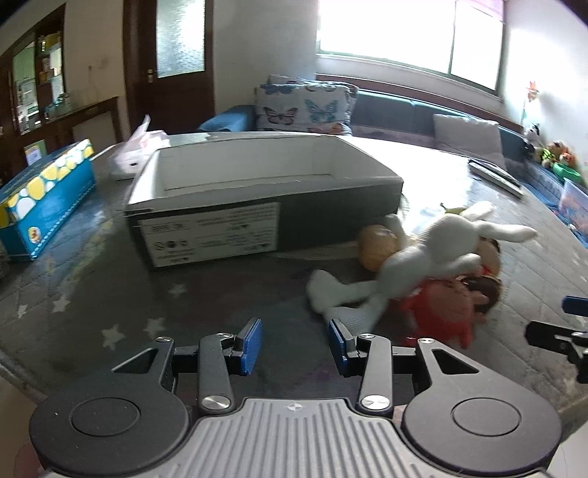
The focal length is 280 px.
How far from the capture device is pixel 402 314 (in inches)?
8.38

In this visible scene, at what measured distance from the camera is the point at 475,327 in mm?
199

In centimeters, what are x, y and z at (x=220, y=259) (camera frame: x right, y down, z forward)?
(-7.6, 0.1, 26.5)

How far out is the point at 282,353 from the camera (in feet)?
0.62

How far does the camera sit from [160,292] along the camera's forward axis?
23.0 cm

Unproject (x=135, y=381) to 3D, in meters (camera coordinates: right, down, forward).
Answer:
(-0.045, 0.034, 0.061)

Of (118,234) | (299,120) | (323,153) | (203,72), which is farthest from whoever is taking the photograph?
(203,72)

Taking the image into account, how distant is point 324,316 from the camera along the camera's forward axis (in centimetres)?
20.9

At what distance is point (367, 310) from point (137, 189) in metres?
0.24

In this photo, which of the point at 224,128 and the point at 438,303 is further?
the point at 224,128

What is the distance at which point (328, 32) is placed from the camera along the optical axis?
77.30 inches

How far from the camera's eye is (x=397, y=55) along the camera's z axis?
202.9 centimetres

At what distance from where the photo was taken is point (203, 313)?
0.21 metres

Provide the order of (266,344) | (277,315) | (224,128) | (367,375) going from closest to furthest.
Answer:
(367,375) < (266,344) < (277,315) < (224,128)

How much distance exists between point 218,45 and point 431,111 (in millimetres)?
1680

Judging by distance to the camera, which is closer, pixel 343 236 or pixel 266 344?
pixel 266 344

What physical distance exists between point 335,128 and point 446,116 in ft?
2.90

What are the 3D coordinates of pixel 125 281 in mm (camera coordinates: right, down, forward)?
(-173, 24, 238)

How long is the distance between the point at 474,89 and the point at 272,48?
6.766 ft

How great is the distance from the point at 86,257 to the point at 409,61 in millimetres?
3005

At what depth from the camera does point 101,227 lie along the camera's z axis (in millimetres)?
317

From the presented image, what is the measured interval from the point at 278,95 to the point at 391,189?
158.0 cm

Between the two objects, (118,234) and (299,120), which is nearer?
(118,234)
